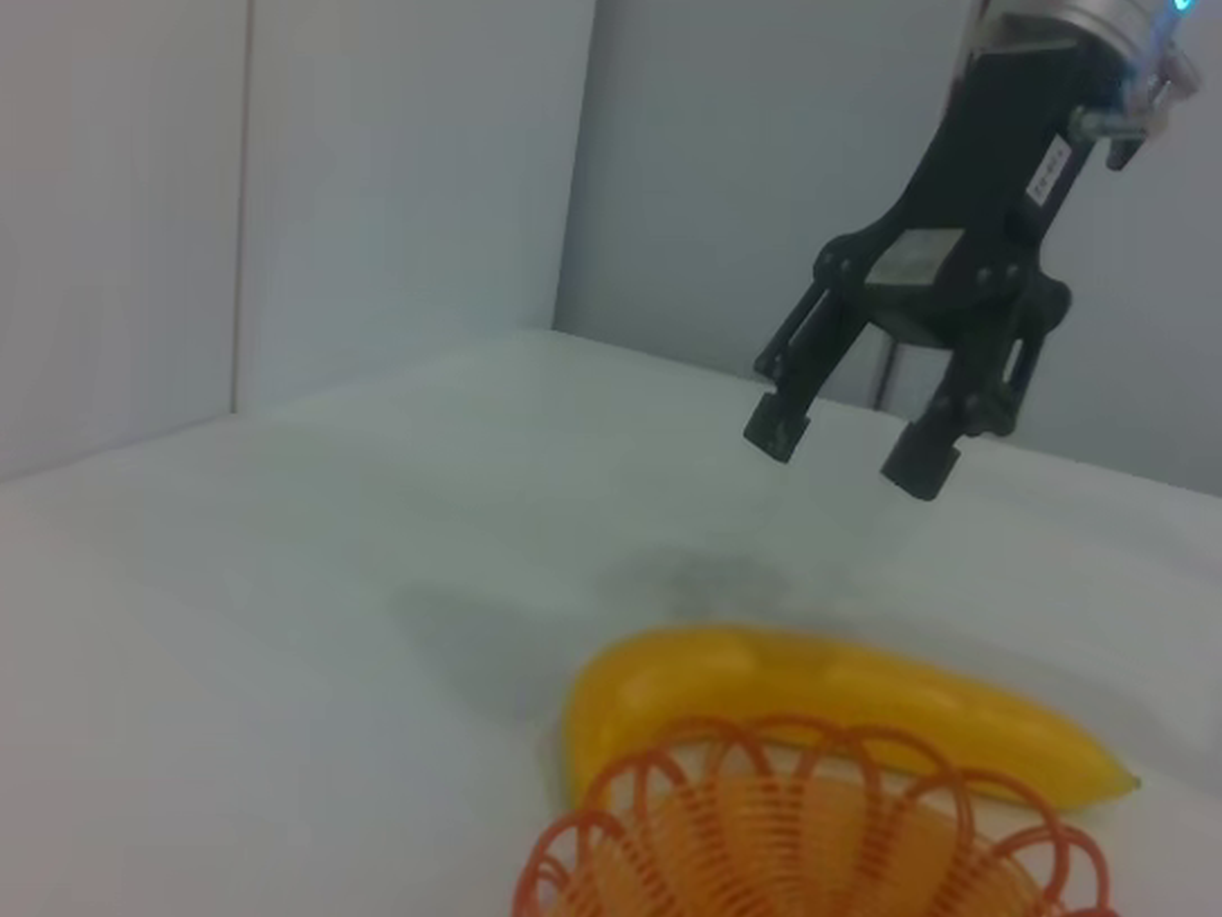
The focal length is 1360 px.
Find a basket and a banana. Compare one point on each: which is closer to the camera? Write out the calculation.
Basket: pixel (816, 913), depth: about 35.9 cm
Banana: pixel (816, 688), depth: about 47.5 cm
Compare the depths: 35.9 < 47.5
Closer: basket
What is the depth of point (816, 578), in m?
0.647
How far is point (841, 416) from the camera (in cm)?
90.6
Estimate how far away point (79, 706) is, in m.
0.466
